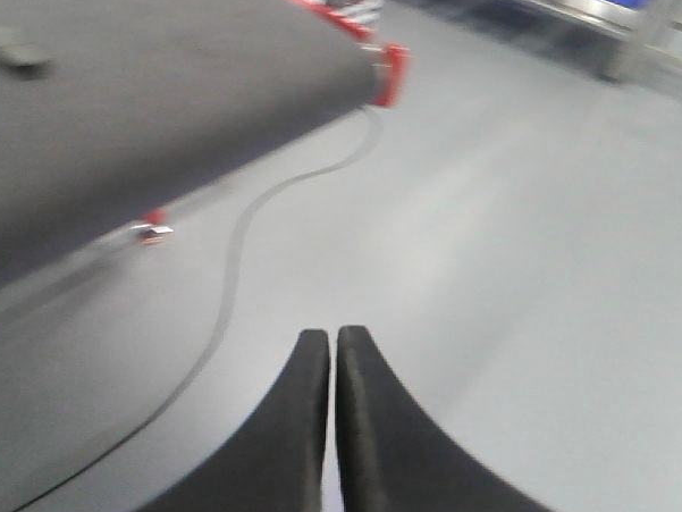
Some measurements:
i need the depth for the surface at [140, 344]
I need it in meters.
1.290 m.
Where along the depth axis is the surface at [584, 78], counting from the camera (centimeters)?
259.9 cm.
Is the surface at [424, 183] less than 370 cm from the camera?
Yes.
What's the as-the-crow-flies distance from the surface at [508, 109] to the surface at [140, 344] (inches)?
68.1 in.
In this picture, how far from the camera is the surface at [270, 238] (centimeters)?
158.1 cm.
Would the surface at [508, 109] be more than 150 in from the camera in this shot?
No.
